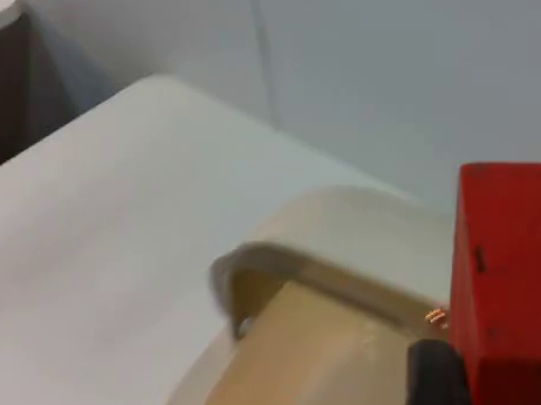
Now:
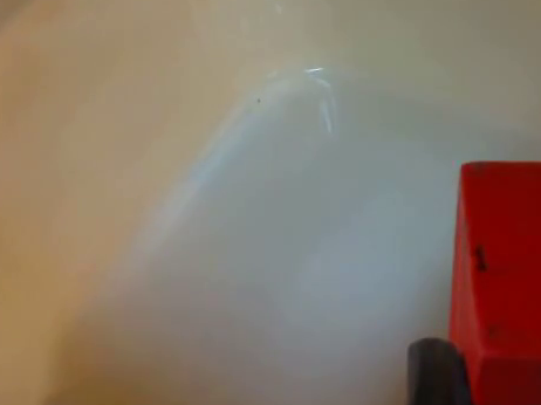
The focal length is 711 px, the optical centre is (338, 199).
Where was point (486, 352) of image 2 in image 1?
on the gripper
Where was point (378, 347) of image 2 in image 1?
out of view
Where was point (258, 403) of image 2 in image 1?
out of view
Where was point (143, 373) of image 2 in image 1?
out of view
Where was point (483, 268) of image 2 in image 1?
on the gripper
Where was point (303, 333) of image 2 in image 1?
out of view
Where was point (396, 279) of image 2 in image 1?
out of view
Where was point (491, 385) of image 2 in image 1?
on the gripper
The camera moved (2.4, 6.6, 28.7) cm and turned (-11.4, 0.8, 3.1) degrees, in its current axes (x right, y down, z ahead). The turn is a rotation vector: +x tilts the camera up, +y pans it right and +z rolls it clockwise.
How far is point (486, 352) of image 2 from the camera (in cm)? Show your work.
Same point in image 1: it moves with the camera, so can't triangulate
Estimated depth ≈ 9.4 cm
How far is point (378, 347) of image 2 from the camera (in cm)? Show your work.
Same point in image 1: out of view, so can't triangulate
Estimated depth ≈ 28.8 cm
